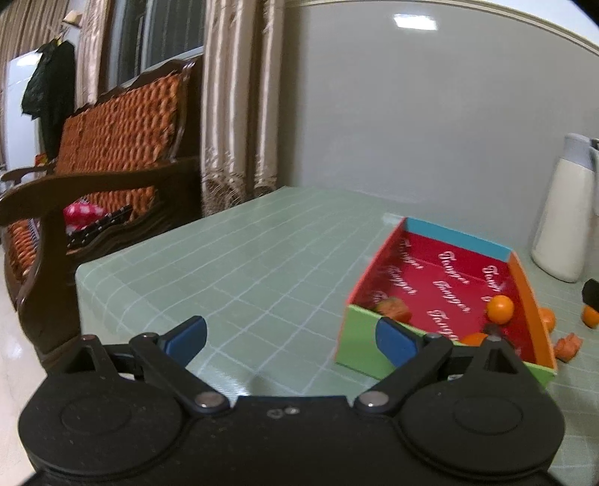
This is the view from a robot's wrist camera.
Please report the distance between the lens and point (185, 164). Use a full sentence.
Answer:
Point (185, 164) lies at roughly 0.681 m from the camera.
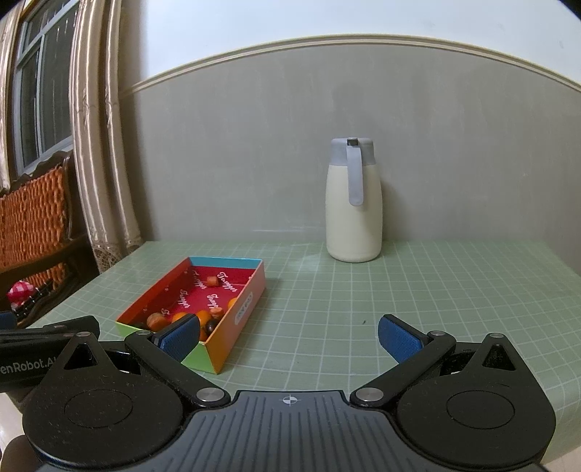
Please report the distance between the lens and point (250, 460). Use a full sentence.
Answer:
Point (250, 460) lies at roughly 0.037 m from the camera.
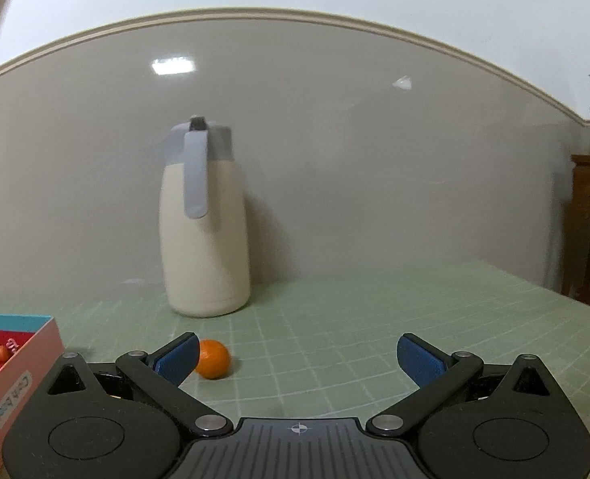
Please report the distance between the lens and point (544, 278). Use a full sentence.
Answer:
Point (544, 278) lies at roughly 0.762 m from the camera.
